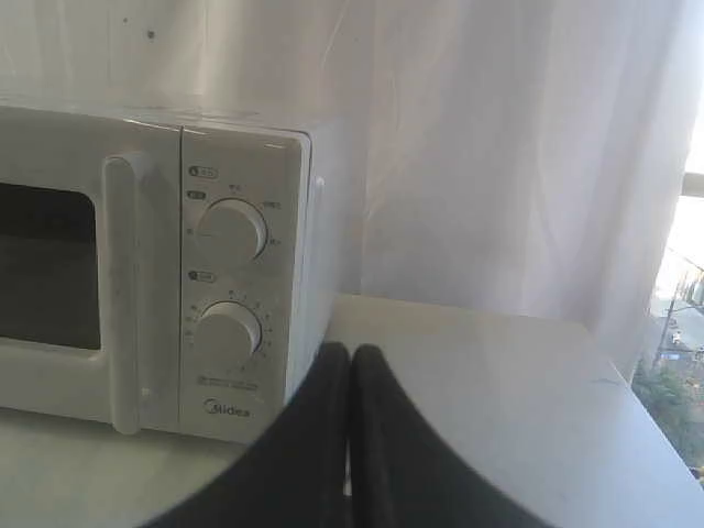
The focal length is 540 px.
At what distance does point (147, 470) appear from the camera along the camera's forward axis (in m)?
0.40

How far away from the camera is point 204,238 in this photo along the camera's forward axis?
357 millimetres

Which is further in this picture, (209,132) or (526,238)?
(526,238)

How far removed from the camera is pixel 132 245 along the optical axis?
357mm

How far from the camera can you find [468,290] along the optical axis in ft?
2.35

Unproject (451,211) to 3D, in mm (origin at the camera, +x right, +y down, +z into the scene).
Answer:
(128, -36, 684)

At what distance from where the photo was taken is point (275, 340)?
38.1cm

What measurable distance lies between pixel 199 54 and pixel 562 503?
59.9 cm

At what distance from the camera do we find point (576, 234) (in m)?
0.67

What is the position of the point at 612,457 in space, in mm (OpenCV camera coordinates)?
(214, 177, 447)

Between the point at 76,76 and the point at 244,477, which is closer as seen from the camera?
the point at 244,477

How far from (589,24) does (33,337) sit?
0.62 meters

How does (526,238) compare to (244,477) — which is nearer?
(244,477)

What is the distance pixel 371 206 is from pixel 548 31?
0.932 feet

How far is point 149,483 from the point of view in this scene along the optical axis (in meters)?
0.39

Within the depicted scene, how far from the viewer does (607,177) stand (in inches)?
25.46

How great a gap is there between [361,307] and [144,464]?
0.35 m

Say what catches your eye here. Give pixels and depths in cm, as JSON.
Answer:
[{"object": "dials", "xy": [231, 231], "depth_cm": 35.1}, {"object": "white curtain", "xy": [496, 144], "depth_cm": 65.1}]
